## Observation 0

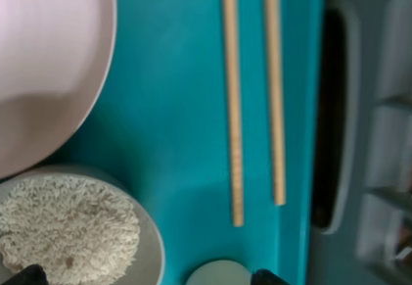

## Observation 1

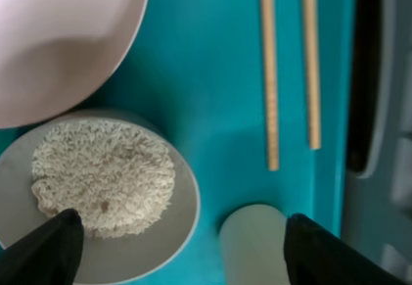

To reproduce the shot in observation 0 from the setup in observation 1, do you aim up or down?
up
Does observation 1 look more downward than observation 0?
yes
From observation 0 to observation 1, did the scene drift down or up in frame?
up
